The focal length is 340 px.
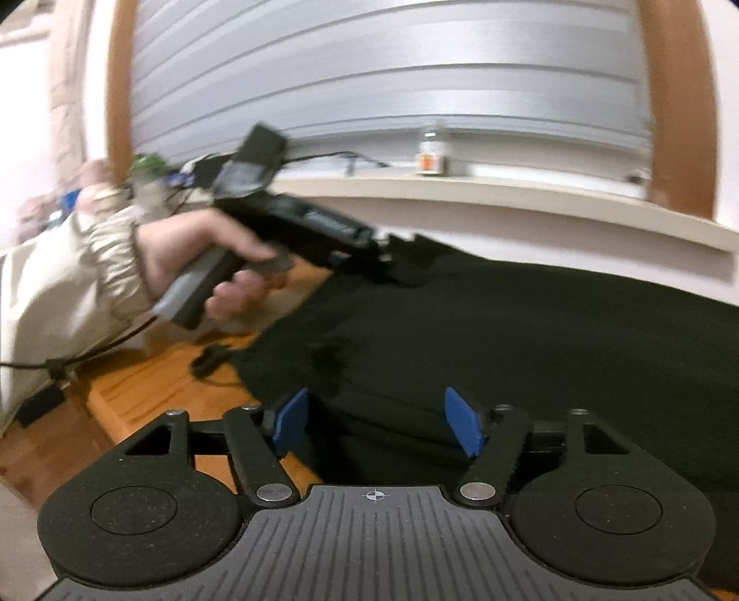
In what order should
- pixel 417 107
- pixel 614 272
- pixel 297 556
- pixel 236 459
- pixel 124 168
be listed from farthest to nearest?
pixel 124 168
pixel 417 107
pixel 614 272
pixel 236 459
pixel 297 556

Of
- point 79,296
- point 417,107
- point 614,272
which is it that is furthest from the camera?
point 417,107

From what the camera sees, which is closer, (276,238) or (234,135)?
(276,238)

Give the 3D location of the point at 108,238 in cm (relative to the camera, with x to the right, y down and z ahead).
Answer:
(-22.7, -6.1, 23.3)

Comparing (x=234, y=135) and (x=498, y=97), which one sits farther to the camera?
(x=234, y=135)

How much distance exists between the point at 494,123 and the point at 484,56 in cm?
10.8

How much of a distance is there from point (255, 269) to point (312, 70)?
0.467 meters

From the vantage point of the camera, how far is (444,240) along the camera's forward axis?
0.475 metres

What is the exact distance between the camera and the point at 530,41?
0.347 meters

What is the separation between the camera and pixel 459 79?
0.422 metres

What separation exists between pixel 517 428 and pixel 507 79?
1.633 ft

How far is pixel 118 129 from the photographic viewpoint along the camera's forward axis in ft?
2.818

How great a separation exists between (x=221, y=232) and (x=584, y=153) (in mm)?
479

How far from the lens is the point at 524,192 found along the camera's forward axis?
0.359 metres

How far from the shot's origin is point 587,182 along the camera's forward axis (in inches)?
16.46

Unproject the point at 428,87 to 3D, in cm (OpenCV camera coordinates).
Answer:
(8.4, -33.9, 44.9)

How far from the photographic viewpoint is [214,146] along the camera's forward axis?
699 mm

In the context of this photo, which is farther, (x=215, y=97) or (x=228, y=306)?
(x=215, y=97)

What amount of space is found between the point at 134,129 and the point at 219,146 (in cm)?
52.9

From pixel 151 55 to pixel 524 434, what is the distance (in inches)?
50.30

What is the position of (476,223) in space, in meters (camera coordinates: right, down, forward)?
(0.138, -0.116, 0.443)

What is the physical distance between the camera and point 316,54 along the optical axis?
1.651 ft

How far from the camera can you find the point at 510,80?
39.0cm
